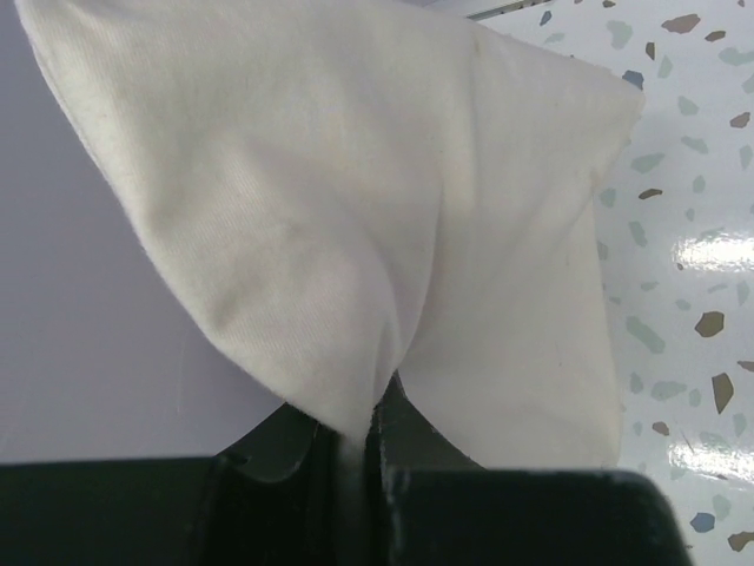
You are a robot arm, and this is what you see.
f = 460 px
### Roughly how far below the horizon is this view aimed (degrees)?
59 degrees

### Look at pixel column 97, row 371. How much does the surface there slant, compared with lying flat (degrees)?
89 degrees

